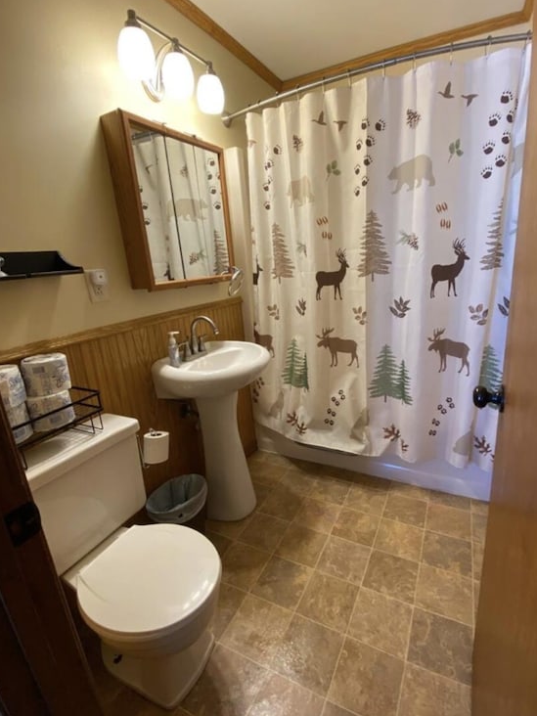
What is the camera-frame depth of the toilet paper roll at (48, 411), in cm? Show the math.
Edges: (29, 416), (73, 407)
True size across the view ≈ 13.1 cm
Apparent size = sqrt((73 - 29)^2 + (416 - 407)^2) = 45 px
Focal length ≈ 330 px
Depth = focal length * true size / apparent size = 330 * 13.1 / 45 = 96.1 cm
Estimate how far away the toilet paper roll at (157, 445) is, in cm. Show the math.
Edges: (155, 430), (155, 465)
True size across the view ≈ 12.8 cm
Apparent size = 465 - 430 = 35 px
Depth = focal length * true size / apparent size = 330 * 12.8 / 35 = 120.7 cm
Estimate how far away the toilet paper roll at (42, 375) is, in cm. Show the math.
Edges: (22, 379), (69, 368)
True size across the view ≈ 13.9 cm
Apparent size = sqrt((69 - 22)^2 + (379 - 368)^2) = 48 px
Depth = focal length * true size / apparent size = 330 * 13.9 / 48 = 95.6 cm
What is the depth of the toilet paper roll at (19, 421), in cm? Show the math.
Edges: (14, 406), (25, 441)
True size across the view ≈ 10.1 cm
Apparent size = sqrt((25 - 14)^2 + (441 - 406)^2) = 37 px
Depth = focal length * true size / apparent size = 330 * 10.1 / 37 = 90.1 cm
